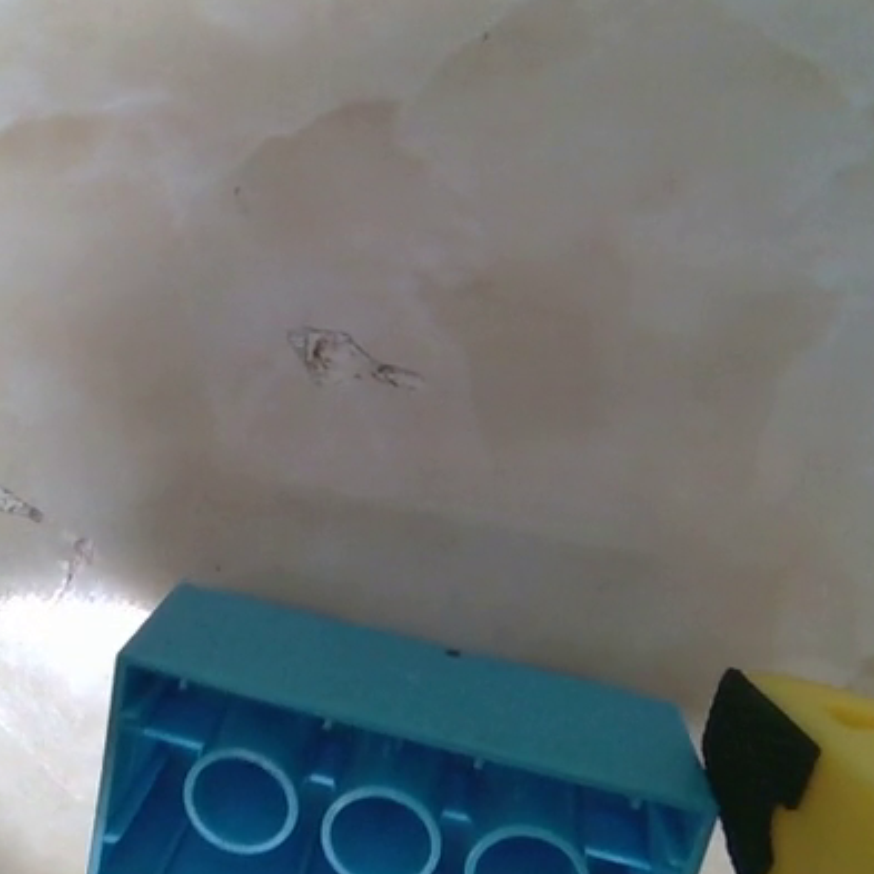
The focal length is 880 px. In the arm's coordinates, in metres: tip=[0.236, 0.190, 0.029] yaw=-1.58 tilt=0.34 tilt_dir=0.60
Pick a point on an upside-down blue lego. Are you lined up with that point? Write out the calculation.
Upside-down blue lego: at (401, 768)
Spot straight below the gripper: (346, 699)
Error right in the picture ≈ 0.006 m
Error up in the picture ≈ -0.006 m
Picture right, in the arm's axes = (cos(yaw), sin(yaw)) = (cos(-1.58), sin(-1.58)) = (-0.009, -1.000)
Picture up, in the arm's axes = (-sin(yaw), cos(yaw)) = (1.000, -0.009)
Move = error right × picture right + error up × picture up = 0.006 × (-0.009, -1.000) + (-0.006) × (1.000, -0.009) = (-0.006, -0.006) m
Target = tip + move = (0.236, 0.190) + (-0.006, -0.006) = (0.230, 0.184) m
Distance to move = √((-0.006)² + (-0.006)²) = 0.008 m
Lined up (within 0.02 m)? 0.008 < 0.02, so yes
